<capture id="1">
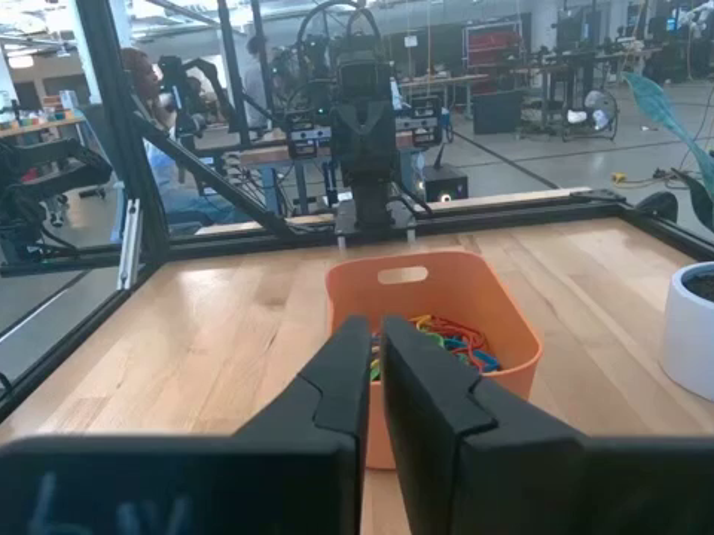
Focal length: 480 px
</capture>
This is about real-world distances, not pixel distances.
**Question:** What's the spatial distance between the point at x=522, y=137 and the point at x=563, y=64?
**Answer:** 0.63 m

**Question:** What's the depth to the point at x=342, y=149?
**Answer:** 0.57 m

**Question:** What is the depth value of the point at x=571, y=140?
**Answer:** 4.03 m

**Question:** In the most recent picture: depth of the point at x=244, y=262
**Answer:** 0.74 m

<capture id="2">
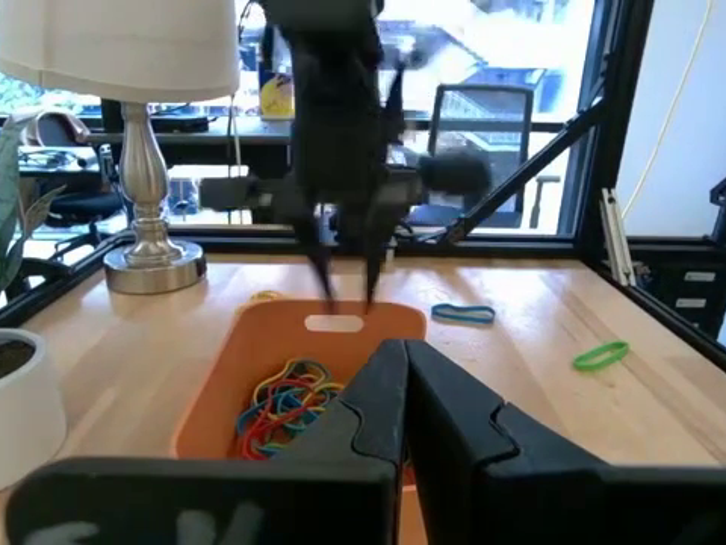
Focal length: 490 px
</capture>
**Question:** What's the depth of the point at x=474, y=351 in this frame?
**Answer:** 0.49 m

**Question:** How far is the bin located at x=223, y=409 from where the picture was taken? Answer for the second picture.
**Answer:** 0.31 m

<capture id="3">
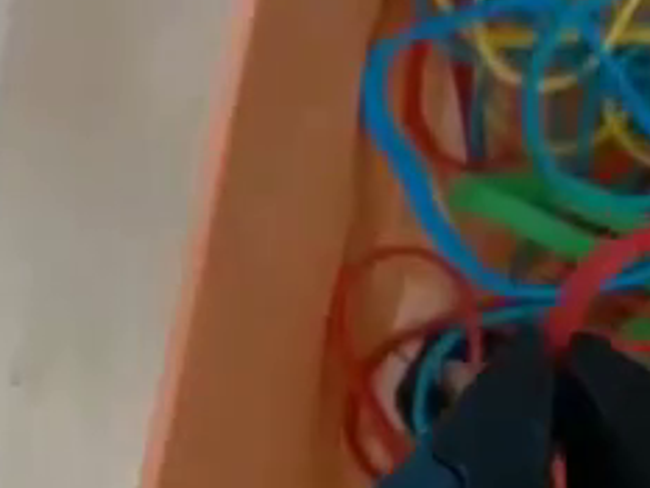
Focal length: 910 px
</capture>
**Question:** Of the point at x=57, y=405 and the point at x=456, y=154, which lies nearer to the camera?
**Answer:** The point at x=456, y=154

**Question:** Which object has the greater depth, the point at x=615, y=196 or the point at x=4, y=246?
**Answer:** The point at x=4, y=246

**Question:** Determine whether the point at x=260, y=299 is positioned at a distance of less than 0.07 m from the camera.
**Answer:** No

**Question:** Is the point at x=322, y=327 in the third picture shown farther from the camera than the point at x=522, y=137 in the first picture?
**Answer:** No

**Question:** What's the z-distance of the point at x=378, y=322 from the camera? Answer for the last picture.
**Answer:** 0.18 m

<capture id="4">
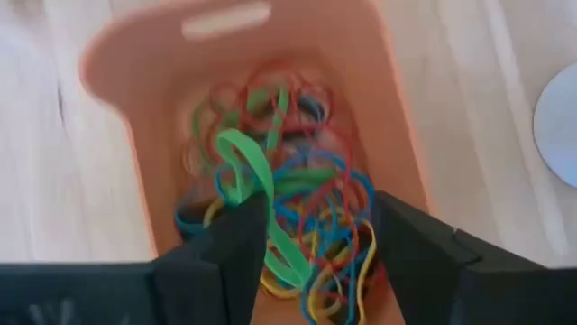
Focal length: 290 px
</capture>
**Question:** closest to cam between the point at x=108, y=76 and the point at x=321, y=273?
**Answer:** The point at x=108, y=76

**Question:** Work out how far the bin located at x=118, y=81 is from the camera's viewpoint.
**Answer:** 0.16 m

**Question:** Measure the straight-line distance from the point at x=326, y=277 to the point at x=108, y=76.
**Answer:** 0.16 m

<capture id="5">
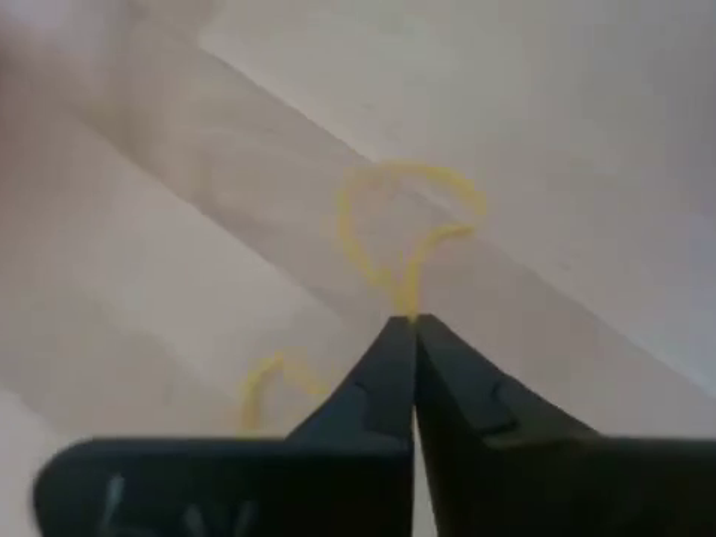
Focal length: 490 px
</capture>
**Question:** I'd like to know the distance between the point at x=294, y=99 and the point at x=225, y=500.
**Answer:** 0.15 m

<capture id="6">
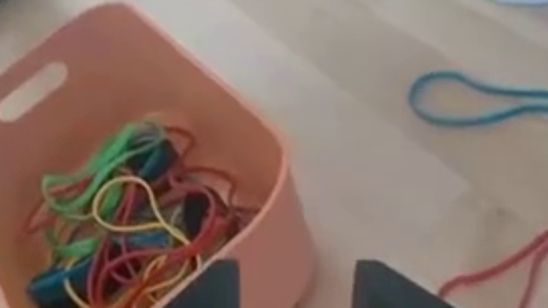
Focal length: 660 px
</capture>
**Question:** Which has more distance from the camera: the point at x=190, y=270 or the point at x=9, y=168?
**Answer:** The point at x=9, y=168

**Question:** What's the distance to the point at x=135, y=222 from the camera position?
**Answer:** 0.33 m

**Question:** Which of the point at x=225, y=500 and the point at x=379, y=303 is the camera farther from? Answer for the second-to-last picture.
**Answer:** The point at x=379, y=303

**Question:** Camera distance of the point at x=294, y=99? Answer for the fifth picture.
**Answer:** 0.16 m

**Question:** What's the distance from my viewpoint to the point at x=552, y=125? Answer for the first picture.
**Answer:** 4.10 m

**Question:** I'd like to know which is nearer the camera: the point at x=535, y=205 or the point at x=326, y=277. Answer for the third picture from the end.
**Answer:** The point at x=326, y=277

